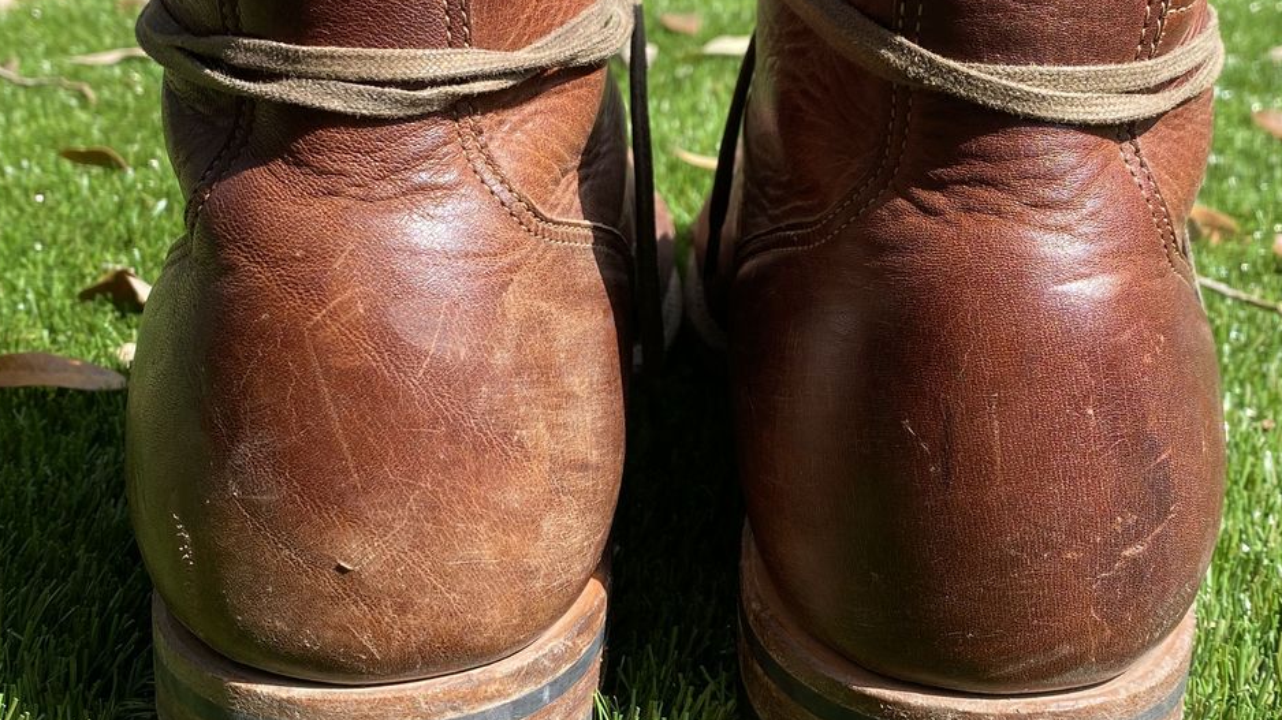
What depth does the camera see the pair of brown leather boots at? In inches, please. 14.5 in
